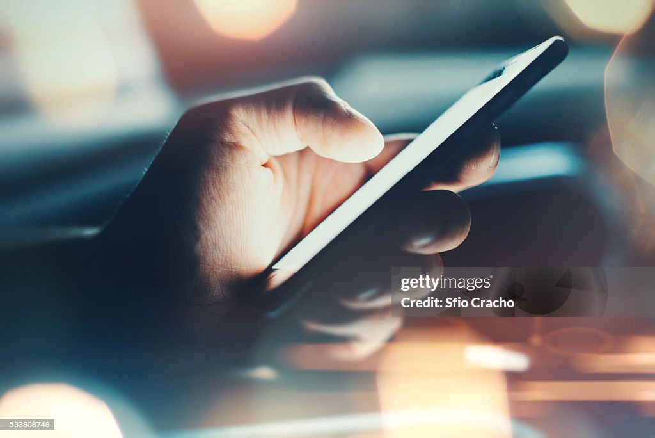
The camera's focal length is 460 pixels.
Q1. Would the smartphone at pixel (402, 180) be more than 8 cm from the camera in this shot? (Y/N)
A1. Y

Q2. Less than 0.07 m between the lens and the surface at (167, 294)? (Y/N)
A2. N

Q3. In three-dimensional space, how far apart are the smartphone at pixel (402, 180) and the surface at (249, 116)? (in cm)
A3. My estimate is 5.9 cm.

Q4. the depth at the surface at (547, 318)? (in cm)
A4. About 16.4 cm.

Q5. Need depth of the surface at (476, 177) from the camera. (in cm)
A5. I'd estimate 15.9 cm.

